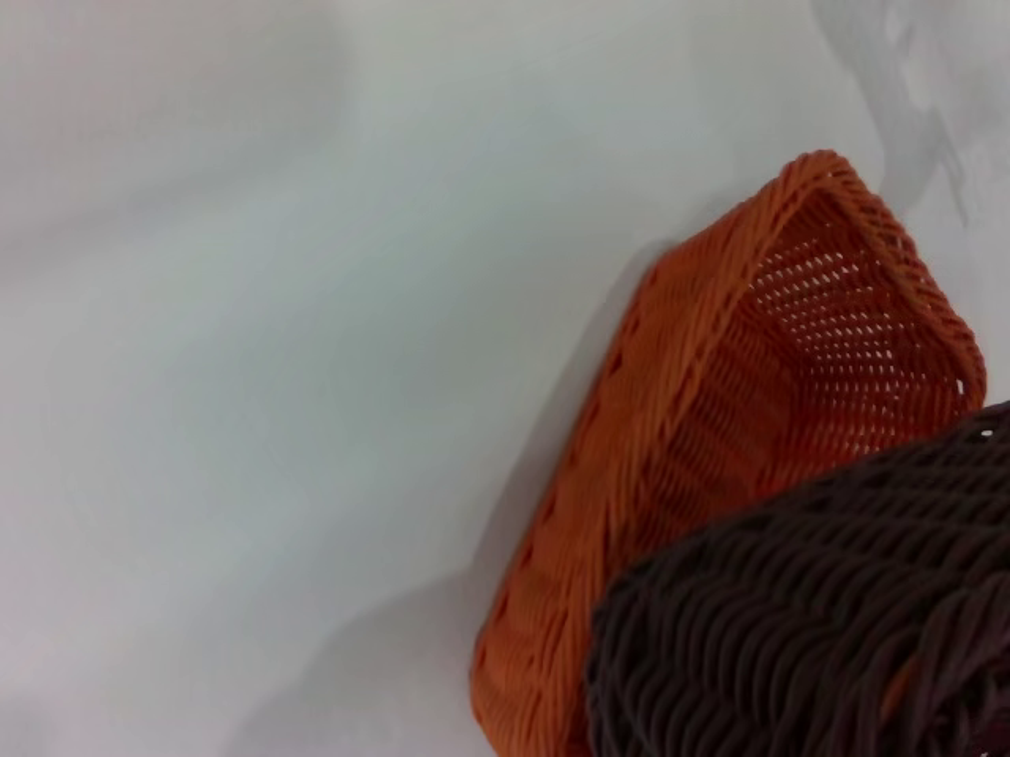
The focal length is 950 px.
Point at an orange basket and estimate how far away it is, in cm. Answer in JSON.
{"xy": [742, 410], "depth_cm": 49.0}
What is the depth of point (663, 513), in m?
0.454
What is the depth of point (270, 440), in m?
0.341
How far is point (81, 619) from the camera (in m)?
0.305
